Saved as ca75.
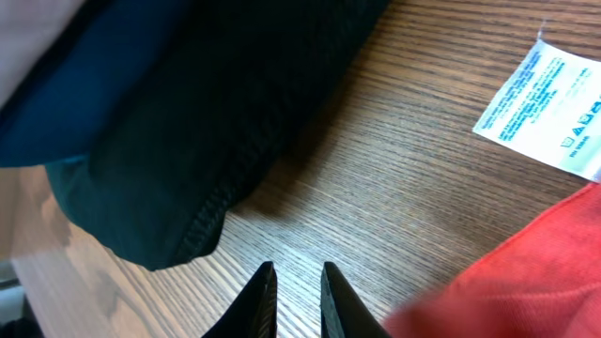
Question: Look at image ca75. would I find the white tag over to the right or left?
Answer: right

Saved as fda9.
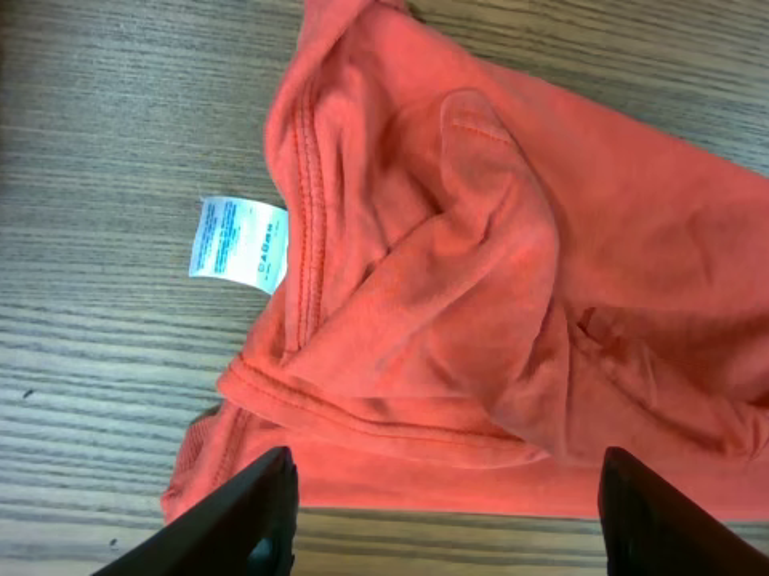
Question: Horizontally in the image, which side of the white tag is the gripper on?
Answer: right

